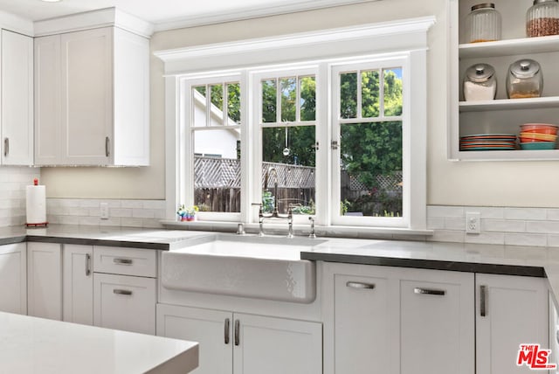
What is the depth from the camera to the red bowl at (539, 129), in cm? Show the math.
Edges: (520, 127), (558, 129)
Physical span across the line of sight ≈ 19.5 cm
Span in pixels = √((558 - 520)² + (129 - 127)²) = 38 px
Focal length ≈ 480 px
Distance from the camera = focal length · physical span / span in pixels = 480 · 19.5 / 38 = 246.3 cm
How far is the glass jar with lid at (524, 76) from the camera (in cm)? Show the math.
Edges: (524, 58), (524, 98)
Physical span across the line of sight ≈ 20.3 cm
Span in pixels = 98 - 58 = 40 px
Distance from the camera = focal length · physical span / span in pixels = 480 · 20.3 / 40 = 243.6 cm
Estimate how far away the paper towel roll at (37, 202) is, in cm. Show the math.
Edges: (35, 185), (36, 225)
Physical span across the line of sight ≈ 30.4 cm
Span in pixels = √((36 - 35)² + (225 - 185)²) = 40 px
Distance from the camera = focal length · physical span / span in pixels = 480 · 30.4 / 40 = 364.8 cm
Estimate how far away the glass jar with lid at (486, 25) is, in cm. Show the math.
Edges: (484, 2), (484, 41)
Physical span across the line of sight ≈ 20.6 cm
Span in pixels = 41 - 2 = 39 px
Distance from the camera = focal length · physical span / span in pixels = 480 · 20.6 / 39 = 253.5 cm
